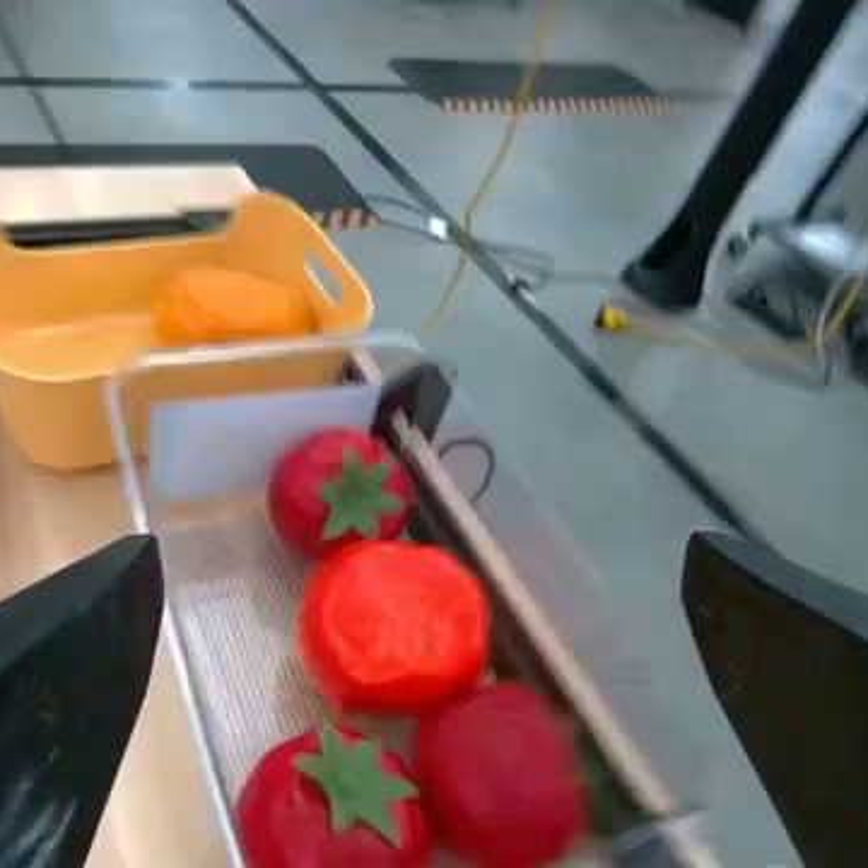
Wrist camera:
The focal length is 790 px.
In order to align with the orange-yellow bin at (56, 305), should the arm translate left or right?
Left

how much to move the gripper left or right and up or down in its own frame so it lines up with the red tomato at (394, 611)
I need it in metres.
Right 0.007m; down 0.121m

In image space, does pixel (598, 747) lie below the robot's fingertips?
Yes

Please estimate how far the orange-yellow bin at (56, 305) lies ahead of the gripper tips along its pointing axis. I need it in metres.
0.372m

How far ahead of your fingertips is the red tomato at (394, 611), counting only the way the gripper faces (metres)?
0.177m

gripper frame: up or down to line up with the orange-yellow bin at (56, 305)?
Down

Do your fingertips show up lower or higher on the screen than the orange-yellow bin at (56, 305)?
Lower

